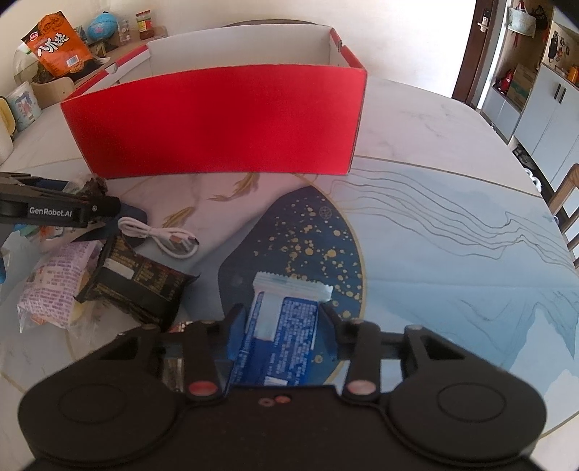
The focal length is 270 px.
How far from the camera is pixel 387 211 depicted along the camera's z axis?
223 millimetres

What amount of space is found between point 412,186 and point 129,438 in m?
0.278

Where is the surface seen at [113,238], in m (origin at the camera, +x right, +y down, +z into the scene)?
(-0.113, -0.006, 0.155)

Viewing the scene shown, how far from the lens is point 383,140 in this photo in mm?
287

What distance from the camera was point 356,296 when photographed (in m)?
0.178

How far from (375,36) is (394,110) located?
2.659 ft

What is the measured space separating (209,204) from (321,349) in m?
0.152

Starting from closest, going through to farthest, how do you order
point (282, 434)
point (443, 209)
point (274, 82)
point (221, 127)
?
point (282, 434)
point (274, 82)
point (221, 127)
point (443, 209)

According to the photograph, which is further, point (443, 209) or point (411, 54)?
point (411, 54)

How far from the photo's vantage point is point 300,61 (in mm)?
317

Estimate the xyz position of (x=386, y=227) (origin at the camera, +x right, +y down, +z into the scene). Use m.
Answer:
(0.086, -0.017, 0.212)

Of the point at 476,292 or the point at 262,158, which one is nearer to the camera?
the point at 476,292

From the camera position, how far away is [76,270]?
143 millimetres

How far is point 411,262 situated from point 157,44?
0.433 m

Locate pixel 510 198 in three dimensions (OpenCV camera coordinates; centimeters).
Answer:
(28.5, -6.2, 24.4)

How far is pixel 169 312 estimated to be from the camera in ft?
0.498

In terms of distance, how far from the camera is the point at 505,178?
266 millimetres

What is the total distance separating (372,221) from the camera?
0.707ft

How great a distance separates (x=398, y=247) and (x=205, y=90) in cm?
19.4

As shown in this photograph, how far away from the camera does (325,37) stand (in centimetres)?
28.2

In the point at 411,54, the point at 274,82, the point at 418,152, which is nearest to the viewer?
the point at 274,82

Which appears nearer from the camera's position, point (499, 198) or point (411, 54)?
point (499, 198)

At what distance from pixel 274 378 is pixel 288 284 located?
0.056m
